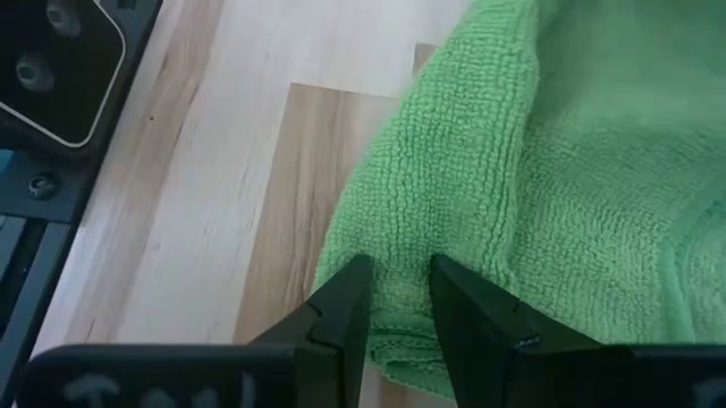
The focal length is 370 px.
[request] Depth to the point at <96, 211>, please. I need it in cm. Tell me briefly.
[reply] About 11.1cm.
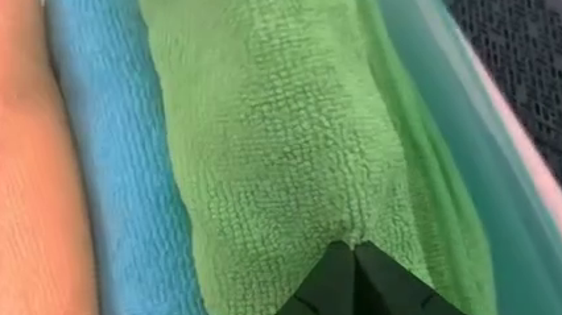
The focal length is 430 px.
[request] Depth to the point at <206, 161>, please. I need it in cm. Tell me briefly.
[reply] About 13.0cm.
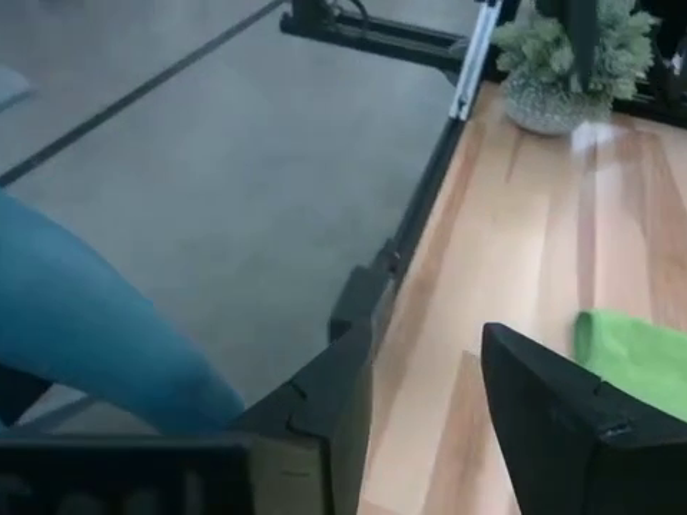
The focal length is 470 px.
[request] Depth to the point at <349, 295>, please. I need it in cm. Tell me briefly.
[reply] About 26.1cm.
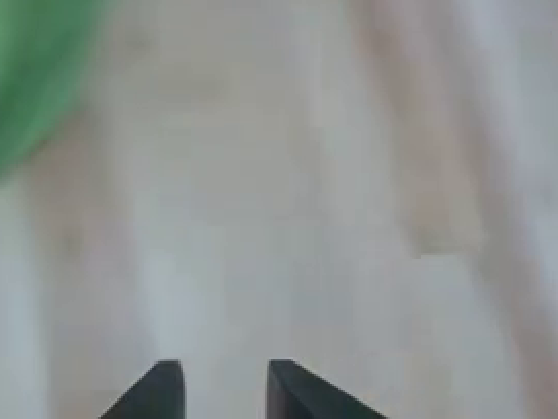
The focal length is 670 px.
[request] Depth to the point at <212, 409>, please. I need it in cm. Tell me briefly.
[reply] About 23.3cm.
